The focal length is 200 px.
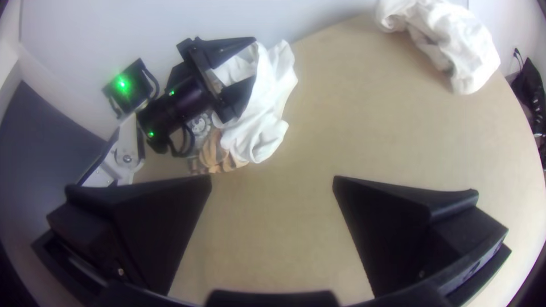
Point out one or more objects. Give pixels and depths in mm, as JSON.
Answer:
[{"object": "shirt", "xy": [265, 122], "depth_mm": 343}]

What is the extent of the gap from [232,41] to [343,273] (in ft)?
1.088

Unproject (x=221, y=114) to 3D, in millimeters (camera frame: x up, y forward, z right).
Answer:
(60, 298, -81)

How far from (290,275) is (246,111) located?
28.5 cm

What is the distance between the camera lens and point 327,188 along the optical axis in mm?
265

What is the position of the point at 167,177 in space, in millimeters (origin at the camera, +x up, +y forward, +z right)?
(-82, 529, -317)

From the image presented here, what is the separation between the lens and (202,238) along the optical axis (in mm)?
360

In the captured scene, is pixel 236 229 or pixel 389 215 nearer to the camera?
pixel 389 215

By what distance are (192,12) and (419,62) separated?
601mm

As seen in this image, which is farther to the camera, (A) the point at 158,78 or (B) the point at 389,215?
(A) the point at 158,78

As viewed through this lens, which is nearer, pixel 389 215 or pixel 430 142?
pixel 389 215

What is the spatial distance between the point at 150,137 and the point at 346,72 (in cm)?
34.3

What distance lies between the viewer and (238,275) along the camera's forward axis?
0.931 feet

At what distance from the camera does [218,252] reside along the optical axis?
32.6 cm

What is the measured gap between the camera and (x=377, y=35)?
0.299 metres

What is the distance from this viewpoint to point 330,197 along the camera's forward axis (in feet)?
0.846

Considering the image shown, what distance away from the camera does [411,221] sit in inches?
1.88

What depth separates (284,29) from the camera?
51.2cm
